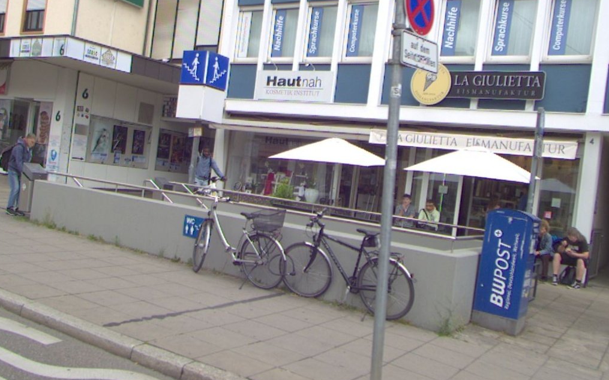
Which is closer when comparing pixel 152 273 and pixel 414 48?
pixel 414 48

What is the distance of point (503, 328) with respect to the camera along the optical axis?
280 inches

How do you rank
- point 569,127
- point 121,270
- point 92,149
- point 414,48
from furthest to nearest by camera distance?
point 92,149 > point 569,127 > point 121,270 > point 414,48

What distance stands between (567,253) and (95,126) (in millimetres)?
13269

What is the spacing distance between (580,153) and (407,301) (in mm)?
8115

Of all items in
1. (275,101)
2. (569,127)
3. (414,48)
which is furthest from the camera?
(275,101)

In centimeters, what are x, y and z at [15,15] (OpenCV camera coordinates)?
(-933, -542, 1864)

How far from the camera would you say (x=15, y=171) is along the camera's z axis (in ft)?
35.5

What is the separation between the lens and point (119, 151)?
18581mm

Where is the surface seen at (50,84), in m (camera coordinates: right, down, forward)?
(-7.51, -3.00, 17.06)

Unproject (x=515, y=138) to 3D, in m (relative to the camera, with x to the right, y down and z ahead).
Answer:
(4.41, -1.04, 12.68)

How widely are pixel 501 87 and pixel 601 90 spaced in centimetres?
196

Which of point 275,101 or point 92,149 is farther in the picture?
point 92,149

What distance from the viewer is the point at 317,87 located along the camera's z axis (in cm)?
1595

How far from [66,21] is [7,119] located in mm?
3618

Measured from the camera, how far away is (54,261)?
742 cm

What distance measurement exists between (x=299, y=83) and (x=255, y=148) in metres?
3.70

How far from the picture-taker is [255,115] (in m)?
17.4

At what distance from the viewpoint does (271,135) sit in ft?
60.4

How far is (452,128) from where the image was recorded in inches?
572

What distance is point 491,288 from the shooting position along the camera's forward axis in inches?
285

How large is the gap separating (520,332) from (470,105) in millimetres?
7623

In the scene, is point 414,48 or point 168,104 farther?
point 168,104
